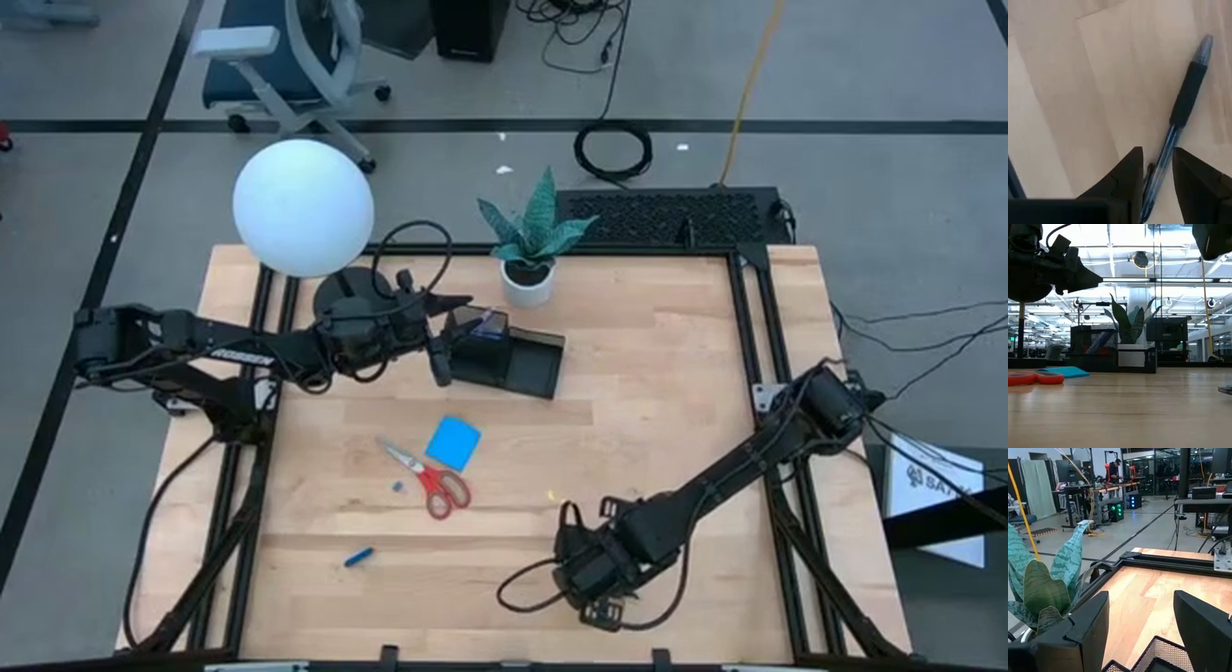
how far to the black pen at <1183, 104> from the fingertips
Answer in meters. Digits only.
0.043
